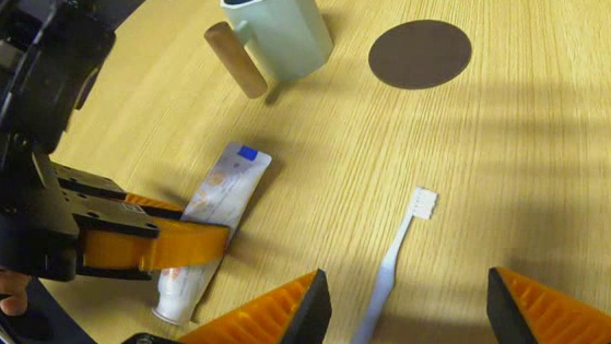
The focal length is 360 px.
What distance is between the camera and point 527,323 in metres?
0.087

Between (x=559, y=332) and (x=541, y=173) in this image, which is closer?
(x=559, y=332)

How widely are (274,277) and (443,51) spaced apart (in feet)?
0.828

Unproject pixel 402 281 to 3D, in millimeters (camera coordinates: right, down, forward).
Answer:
(56, 78, 202)

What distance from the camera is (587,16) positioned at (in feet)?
0.734

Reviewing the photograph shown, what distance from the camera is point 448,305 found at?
183mm

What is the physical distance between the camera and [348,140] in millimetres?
270

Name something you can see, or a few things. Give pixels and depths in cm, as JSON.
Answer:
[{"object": "tube", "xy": [221, 199], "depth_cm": 25.7}, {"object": "toothbrush", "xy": [383, 293], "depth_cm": 20.0}]

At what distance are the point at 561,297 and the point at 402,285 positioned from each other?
0.113 metres

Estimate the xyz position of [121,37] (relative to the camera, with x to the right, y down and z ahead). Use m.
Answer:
(-0.424, -0.297, 0.636)

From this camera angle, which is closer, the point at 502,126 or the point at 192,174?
the point at 502,126

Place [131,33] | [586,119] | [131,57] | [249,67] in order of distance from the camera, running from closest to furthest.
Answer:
[586,119] → [249,67] → [131,57] → [131,33]

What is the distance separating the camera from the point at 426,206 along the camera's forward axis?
0.702 feet

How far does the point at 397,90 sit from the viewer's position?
275mm

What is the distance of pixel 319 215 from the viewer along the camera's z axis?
0.249 meters

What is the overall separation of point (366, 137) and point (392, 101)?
42 mm

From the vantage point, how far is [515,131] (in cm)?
21.3

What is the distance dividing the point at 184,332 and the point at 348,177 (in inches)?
8.01
